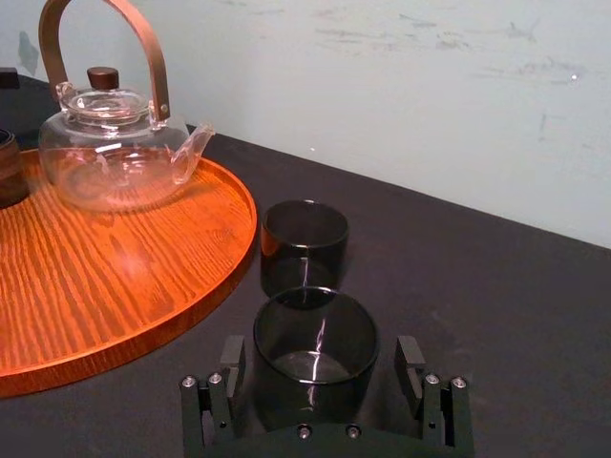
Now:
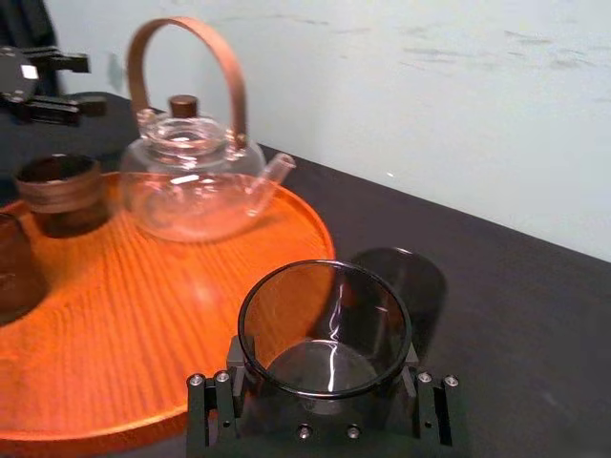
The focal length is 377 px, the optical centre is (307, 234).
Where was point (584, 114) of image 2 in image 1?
[467, 88]
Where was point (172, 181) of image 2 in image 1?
[95, 151]
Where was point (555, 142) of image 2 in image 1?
[446, 113]
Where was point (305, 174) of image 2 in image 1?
[231, 150]
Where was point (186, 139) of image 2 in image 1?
[107, 109]
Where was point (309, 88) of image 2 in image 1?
[233, 68]
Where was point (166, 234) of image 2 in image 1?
[92, 205]
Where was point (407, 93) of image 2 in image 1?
[322, 71]
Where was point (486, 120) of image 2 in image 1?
[391, 95]
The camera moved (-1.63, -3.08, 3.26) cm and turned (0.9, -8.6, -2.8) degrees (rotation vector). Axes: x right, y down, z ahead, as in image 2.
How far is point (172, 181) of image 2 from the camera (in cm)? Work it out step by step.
In image 1: (95, 151)
Lens distortion: small
Without the rotation = (95, 151) rotated by (-0.9, 8.6, 2.8) degrees = (168, 154)
Shift in y = 154 - 181 = -27 px
Pixels from centre = 154 - 234 = -80 px
Depth = (focal length * move down - pixels from centre * move ahead) / shift = (377 * (-3.08) - (-80) * 3.26) / (-27) = (-1161.16 - (-260.8)) / (-27) = -900.36 / (-27) = 33.3 cm
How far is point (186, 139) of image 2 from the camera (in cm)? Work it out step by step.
In image 1: (107, 109)
Lens distortion: small
Without the rotation = (107, 109) rotated by (-0.9, 8.6, 2.8) degrees = (181, 115)
Shift in y = 115 - 139 = -24 px
Pixels from centre = 115 - 234 = -119 px
Depth = (focal length * move down - pixels from centre * move ahead) / shift = (377 * (-3.08) - (-119) * 3.26) / (-24) = (-1161.16 - (-387.94)) / (-24) = -773.22 / (-24) = 32.2 cm
